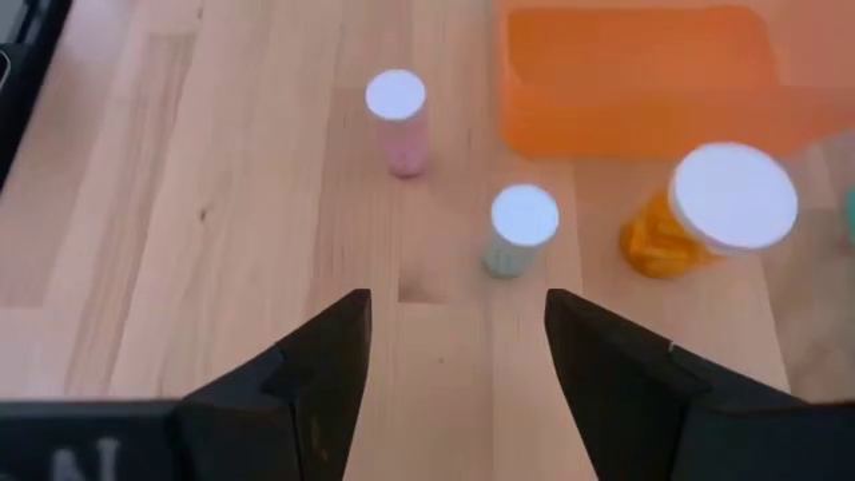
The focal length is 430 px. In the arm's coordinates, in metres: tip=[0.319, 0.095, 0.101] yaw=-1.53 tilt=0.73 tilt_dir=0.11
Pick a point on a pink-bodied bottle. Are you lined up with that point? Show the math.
Pink-bodied bottle: pixel (397, 122)
Spot straight below the gripper: (464, 356)
Offset right in the picture ≈ -0.027 m
Offset up in the picture ≈ 0.093 m
Picture right, in the arm's axes = (cos(yaw), sin(yaw)) = (cos(-1.53), sin(-1.53)) = (0.041, -0.999)
Picture up, in the arm's axes = (-sin(yaw), cos(yaw)) = (0.999, 0.041)
Move = offset right × picture right + offset up × picture up = -0.027 × (0.041, -0.999) + 0.093 × (0.999, 0.041) = (0.092, 0.031) m
Goal = tip + move = (0.319, 0.095) + (0.092, 0.031) = (0.411, 0.126) m
Length of the move = √(0.092² + 0.031²) = 0.097 m
Lined up (within 0.02 m)? 0.097 ≥ 0.02, so no
